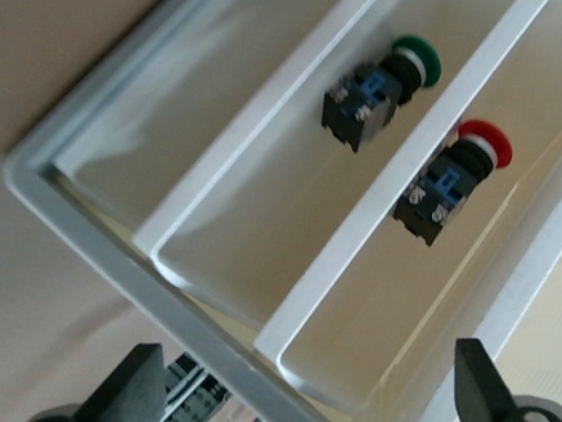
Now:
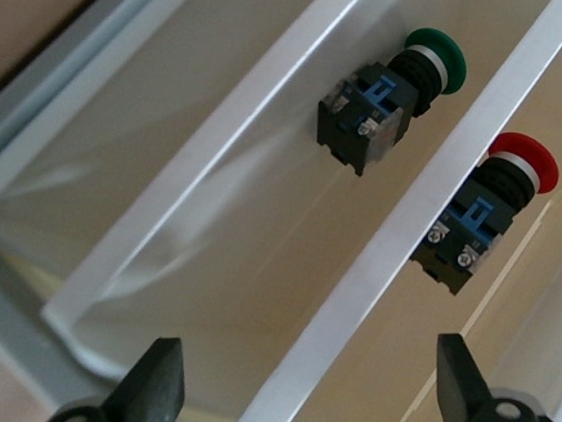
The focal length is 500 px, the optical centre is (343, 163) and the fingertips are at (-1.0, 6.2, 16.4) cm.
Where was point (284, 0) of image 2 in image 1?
[298, 12]
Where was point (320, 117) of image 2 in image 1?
[326, 105]
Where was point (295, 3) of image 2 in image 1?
[306, 14]
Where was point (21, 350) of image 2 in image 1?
[117, 269]
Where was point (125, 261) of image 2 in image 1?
[191, 206]
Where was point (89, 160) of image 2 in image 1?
[150, 135]
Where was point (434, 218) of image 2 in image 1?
[408, 180]
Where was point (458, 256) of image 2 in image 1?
[432, 213]
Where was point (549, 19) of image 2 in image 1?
[500, 32]
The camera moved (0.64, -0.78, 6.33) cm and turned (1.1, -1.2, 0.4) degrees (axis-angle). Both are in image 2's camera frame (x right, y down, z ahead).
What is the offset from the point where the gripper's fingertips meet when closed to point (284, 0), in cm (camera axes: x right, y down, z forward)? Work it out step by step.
Match in image 1: (298, 12)
Lens distortion: small
With the camera's turn undone = (298, 12) rotated by (-1.1, 1.2, -0.4) degrees = (308, 23)
Disparity in x = 308 − 284 = 24 px
Pixels from centre = 308 − 343 = -35 px
Depth = (focal length × move right − pixels from centre × move ahead) / disparity = (500 × 0.64 − (-35) × 6.33) / 24 = (320 − (-221.55)) / 24 = 541.55 / 24 = 22.6 cm
Right of the camera = (x − centre x) × depth / focal length = (284 − 343) × 22.6 / 500 = -2.7 cm
Down from the camera = (y − centre y) × depth / focal length = (0 − 163) × 22.6 / 500 = -7.4 cm
From the fingertips = (right, down, depth) − fingertips = (-2.7, -7.4, 22.6) − (-1.0, 6.2, 16.4) = (-1.7, -13.6, 6.2) cm
Would closing now pinch that exact spot? no
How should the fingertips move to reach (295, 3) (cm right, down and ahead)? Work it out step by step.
Match in image 1: (306, 14)
Lens distortion: small
With the camera's turn undone = (306, 14) rotated by (-1.1, 1.2, -0.4) degrees = (316, 25)
Disparity in y = 25 − 3 = 22 px
Pixels from centre = 25 − 163 = -138 px
Depth = (focal length × move down − pixels from centre × move ahead) / disparity = (500 × (-0.78) − (-138) × 6.33) / 22 = (-390 − (-873.54)) / 22 = 483.54 / 22 = 22.0 cm
Right of the camera = (x − centre x) × depth / focal length = (295 − 343) × 22.0 / 500 = -2.1 cm
Down from the camera = (y − centre y) × depth / focal length = (3 − 163) × 22.0 / 500 = -7.0 cm
From the fingertips = (right, down, depth) − fingertips = (-2.1, -7.0, 22.0) − (-1.0, 6.2, 16.4) = (-1.1, -13.2, 5.6) cm
Would closing now pinch that exact spot? no
